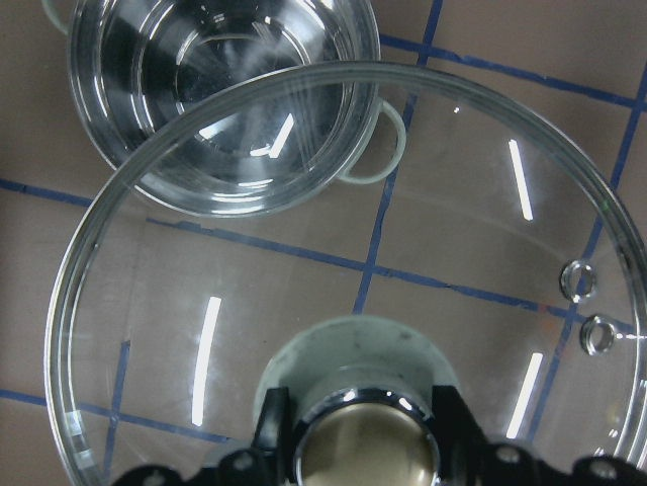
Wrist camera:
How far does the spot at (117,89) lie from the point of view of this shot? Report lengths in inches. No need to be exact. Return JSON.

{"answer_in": 15}

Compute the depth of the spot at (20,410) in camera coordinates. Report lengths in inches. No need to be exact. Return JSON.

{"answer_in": 21}

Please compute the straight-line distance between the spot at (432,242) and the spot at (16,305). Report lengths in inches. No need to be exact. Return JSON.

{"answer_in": 18}

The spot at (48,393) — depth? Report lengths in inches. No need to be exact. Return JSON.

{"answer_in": 7}

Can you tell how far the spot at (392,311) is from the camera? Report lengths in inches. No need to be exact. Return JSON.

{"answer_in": 21}

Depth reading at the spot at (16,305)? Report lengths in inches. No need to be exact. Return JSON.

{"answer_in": 21}

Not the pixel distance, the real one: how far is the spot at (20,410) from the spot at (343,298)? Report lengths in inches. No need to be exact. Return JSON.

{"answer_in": 16}

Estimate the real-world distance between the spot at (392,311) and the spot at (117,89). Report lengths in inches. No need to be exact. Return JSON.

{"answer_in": 14}

